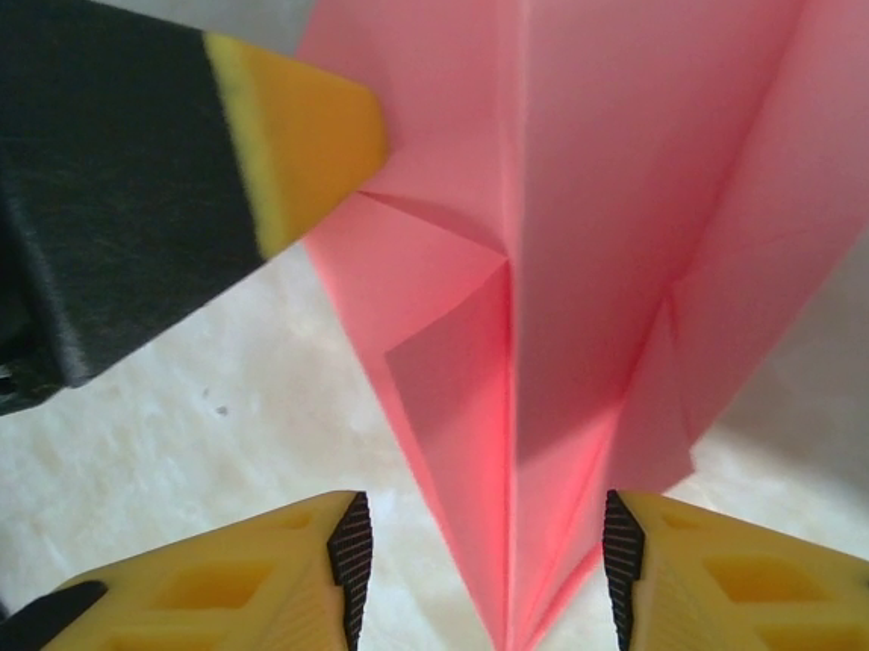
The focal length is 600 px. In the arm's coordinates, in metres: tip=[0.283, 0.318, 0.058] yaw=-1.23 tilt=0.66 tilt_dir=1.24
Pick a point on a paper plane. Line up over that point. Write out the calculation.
Paper plane: pixel (606, 182)
Spot straight below the gripper: (591, 445)
Offset right in the image ~ 0.006 m
Offset up in the image ~ 0.055 m
Image right, in the arm's axes = (cos(yaw), sin(yaw)) = (cos(-1.23), sin(-1.23)) = (0.334, -0.942)
Image up, in the arm's axes = (-sin(yaw), cos(yaw)) = (0.942, 0.334)
Move = offset right * image right + offset up * image up = 0.006 * (0.334, -0.942) + 0.055 * (0.942, 0.334) = (0.054, 0.013) m
Goal = tip + move = (0.283, 0.318) + (0.054, 0.013) = (0.337, 0.331) m
Length of the move = sqrt(0.054**2 + 0.013**2) = 0.056 m
Lined up before moving (within 0.02 m)? 0.056 >= 0.02, so no
